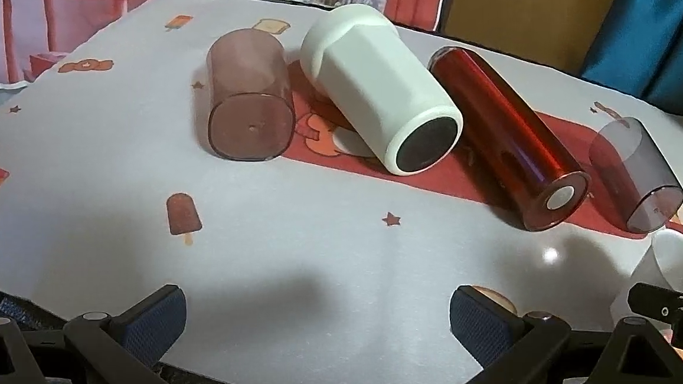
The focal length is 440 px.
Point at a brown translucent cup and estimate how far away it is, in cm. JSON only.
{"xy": [253, 107], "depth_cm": 29.8}
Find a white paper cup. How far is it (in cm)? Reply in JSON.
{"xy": [673, 261], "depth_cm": 23.6}
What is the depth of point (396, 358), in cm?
23.0
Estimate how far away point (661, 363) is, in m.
0.07
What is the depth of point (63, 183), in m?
0.29
